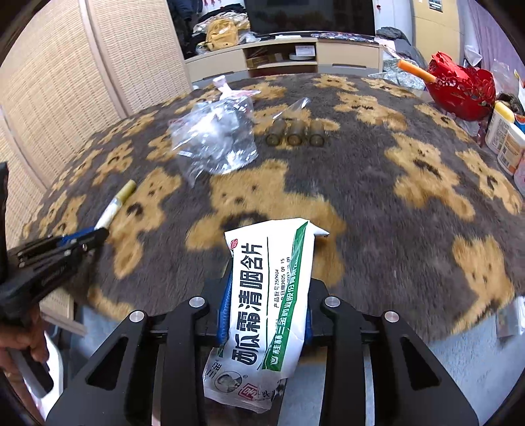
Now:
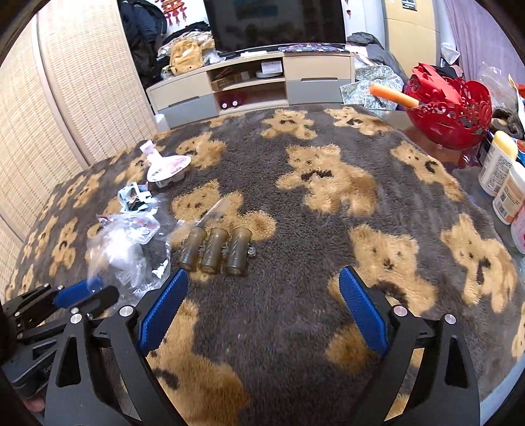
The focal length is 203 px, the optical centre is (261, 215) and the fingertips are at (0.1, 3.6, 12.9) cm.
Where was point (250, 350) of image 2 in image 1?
[338, 185]
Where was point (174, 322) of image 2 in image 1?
[263, 174]
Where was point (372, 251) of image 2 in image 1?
[409, 145]
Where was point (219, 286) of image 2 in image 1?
[303, 151]
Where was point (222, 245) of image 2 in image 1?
[304, 129]
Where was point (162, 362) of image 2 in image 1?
[249, 205]
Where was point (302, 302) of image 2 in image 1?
[370, 161]
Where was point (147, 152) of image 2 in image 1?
[219, 84]
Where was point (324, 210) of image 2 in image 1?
[372, 122]
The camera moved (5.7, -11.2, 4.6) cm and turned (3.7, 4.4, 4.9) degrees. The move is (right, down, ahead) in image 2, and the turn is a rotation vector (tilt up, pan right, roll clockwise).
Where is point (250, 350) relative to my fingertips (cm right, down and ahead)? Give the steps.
Same point in image 1: (338, 185)
Lens distortion: too large to triangulate
Depth by eye ≈ 11.7 cm
Right of the camera ≈ -0.8 cm
Down from the camera ≈ 9.3 cm
Offset = (right, down, depth) - fingertips = (-0.8, 9.3, 11.7) - (0.1, 3.6, 12.9) = (-0.9, 5.7, -1.2) cm
Between the fingers? no
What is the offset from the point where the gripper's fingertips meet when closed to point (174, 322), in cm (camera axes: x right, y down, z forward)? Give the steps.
Same point in image 1: (263, 174)
Lens distortion: too large to triangulate
Depth by eye ≈ 13.7 cm
Right of the camera ≈ -7.1 cm
Down from the camera ≈ 8.7 cm
Offset = (right, down, depth) - fingertips = (-7.1, 8.7, 13.7) - (0.1, 3.6, 12.9) = (-7.2, 5.1, 0.8) cm
Between the fingers? no
